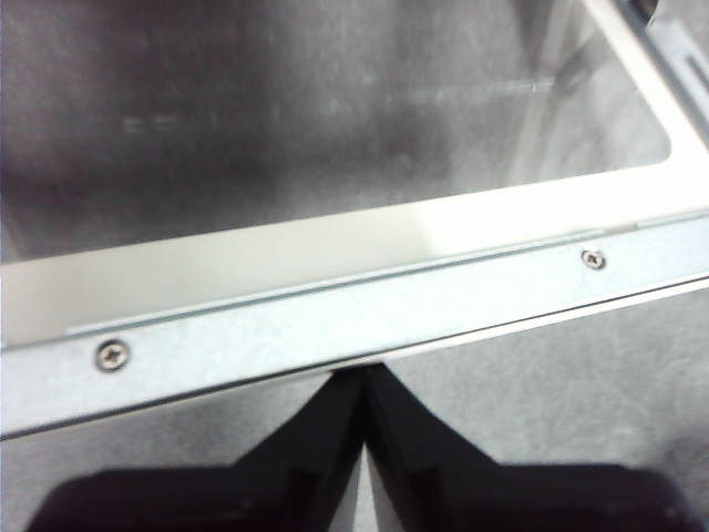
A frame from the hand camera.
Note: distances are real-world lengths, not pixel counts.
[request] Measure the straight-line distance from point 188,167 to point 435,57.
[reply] That's roughly 5.1 inches.
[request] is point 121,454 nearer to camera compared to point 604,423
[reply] yes
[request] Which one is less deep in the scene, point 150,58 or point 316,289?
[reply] Closer: point 316,289
